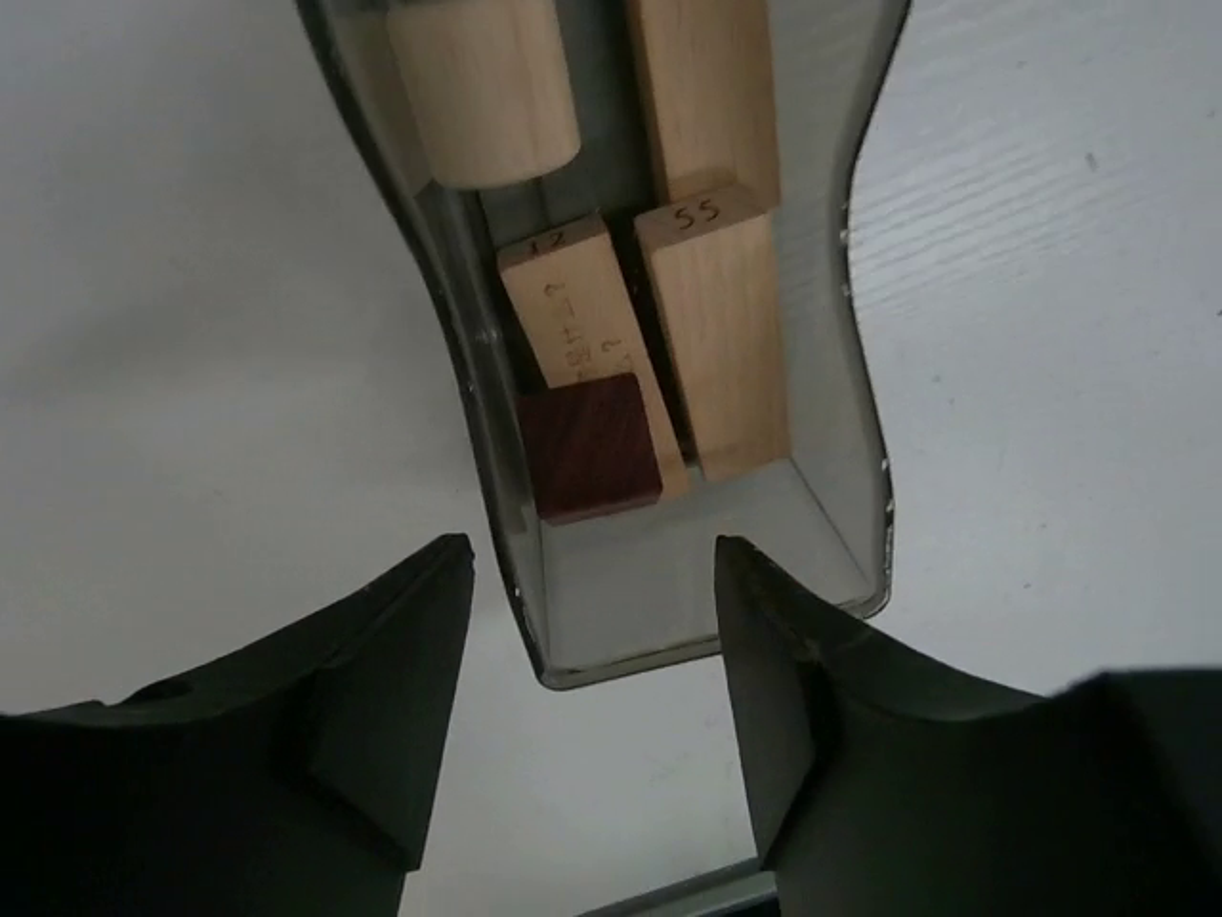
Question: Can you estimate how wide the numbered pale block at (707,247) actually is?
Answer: 2.6 centimeters

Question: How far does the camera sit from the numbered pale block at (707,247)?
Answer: 15.6 centimeters

